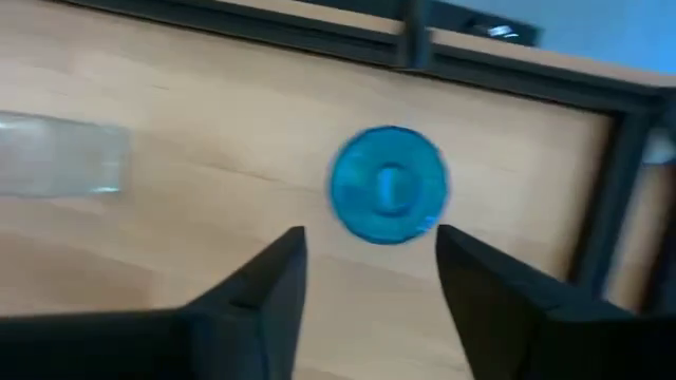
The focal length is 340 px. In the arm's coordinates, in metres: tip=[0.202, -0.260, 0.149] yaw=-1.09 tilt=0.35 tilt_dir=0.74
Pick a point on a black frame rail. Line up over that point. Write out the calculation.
Black frame rail: at (635, 103)
Going straight down, the gripper lands at: (369, 220)
Offset right in the picture: about 0.181 m
Offset up in the picture: about 0.074 m
Picture right, in the arm's axes = (cos(yaw), sin(yaw)) = (cos(-1.09), sin(-1.09)) = (0.462, -0.887)
Picture up, in the arm's axes = (-sin(yaw), cos(yaw)) = (0.887, 0.462)
Move = offset right * picture right + offset up * picture up = 0.181 * (0.462, -0.887) + 0.074 * (0.887, 0.462) = (0.149, -0.126) m
New position = tip + move = (0.202, -0.260) + (0.149, -0.126) = (0.351, -0.386) m
Distance to move = sqrt(0.149^2 + (-0.126)^2) = 0.195 m
Already lined up (within 0.02 m)? 0.195 >= 0.02, so no
